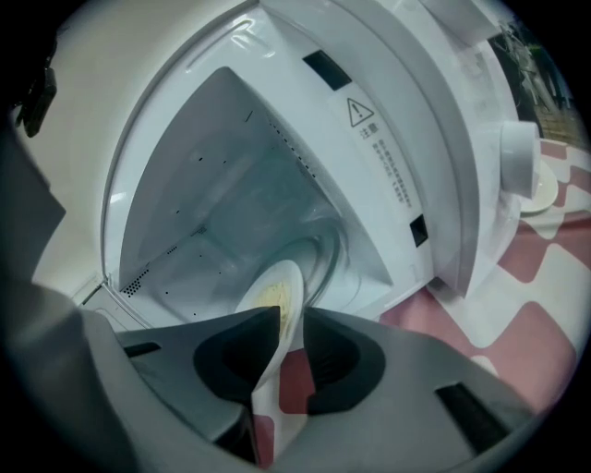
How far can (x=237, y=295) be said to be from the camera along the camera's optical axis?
275 millimetres

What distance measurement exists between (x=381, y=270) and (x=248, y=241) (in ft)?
1.07

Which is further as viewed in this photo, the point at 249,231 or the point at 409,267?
the point at 249,231

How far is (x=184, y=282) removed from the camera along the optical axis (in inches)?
8.85

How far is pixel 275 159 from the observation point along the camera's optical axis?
10.66 inches

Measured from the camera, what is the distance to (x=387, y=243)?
0.07 metres

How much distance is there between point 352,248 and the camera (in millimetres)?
156

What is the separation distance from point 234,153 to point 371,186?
207mm

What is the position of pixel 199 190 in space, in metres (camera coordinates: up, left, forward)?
(0.072, 0.163, 0.201)

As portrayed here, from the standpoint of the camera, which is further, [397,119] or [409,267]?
[409,267]

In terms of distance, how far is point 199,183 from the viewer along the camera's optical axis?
186 mm

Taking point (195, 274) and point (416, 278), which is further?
point (195, 274)

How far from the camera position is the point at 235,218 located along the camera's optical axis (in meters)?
0.33

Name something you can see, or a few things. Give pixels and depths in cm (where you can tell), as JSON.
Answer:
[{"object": "white knob", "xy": [517, 162]}, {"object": "warning label", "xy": [374, 152], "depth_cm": 5.3}]

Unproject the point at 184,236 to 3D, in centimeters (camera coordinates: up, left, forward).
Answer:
(-0.5, 24.0, 25.2)

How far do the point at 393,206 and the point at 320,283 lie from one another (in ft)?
0.36

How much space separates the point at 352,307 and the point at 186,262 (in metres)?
0.32

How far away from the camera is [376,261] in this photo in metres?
0.09
